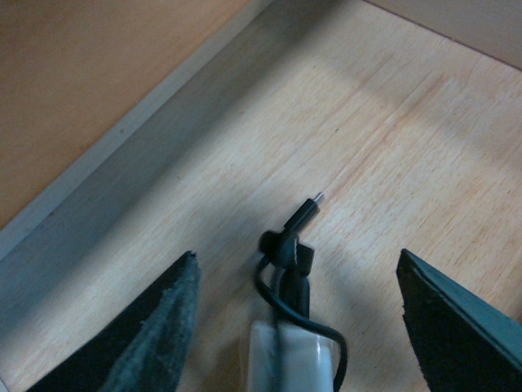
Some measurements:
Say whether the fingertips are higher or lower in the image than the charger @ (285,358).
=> Higher.
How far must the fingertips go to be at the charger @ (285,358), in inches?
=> Approx. 2.0 inches.
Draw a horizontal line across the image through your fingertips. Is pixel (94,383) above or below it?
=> Below.
